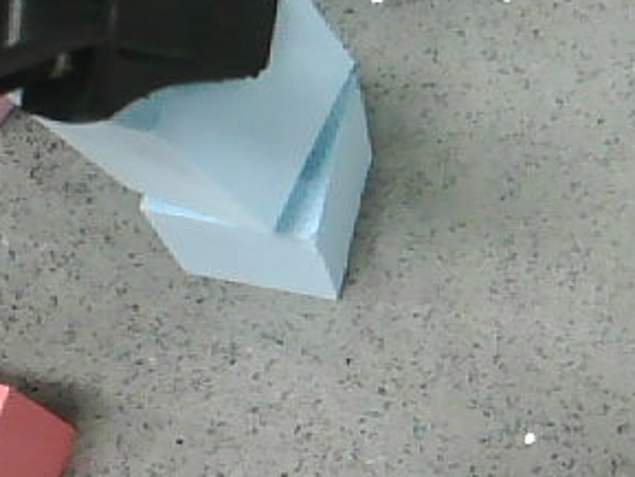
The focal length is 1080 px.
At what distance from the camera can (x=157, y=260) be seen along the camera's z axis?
409mm

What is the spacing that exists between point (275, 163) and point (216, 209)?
1.02 inches

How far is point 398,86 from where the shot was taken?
0.425 meters

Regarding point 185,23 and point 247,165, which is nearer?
point 185,23

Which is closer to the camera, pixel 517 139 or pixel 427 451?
pixel 427 451

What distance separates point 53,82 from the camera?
0.785 ft

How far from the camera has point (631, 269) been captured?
384 mm

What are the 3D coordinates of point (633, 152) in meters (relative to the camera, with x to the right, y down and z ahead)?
(0.117, -0.032, 0.402)

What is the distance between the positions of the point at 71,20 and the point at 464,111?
0.227 m

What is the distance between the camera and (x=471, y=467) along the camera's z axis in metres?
0.364

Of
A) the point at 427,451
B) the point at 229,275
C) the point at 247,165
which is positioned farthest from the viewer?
the point at 229,275

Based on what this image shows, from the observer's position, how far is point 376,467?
368 mm

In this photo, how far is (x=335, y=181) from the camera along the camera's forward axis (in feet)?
1.161

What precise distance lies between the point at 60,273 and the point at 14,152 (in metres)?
0.057

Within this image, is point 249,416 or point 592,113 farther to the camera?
point 592,113

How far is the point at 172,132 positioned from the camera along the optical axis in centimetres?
27.4

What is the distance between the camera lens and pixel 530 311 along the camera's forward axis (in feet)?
1.256

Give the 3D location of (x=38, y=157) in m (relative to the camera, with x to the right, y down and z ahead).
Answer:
(-0.110, -0.032, 0.433)

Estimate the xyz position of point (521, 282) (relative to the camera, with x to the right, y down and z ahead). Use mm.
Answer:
(74, 16, 388)

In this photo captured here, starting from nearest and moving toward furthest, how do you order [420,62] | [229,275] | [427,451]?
[427,451]
[229,275]
[420,62]

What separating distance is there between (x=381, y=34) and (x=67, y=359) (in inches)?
6.93

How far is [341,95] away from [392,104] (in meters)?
0.079

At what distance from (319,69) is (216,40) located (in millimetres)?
80
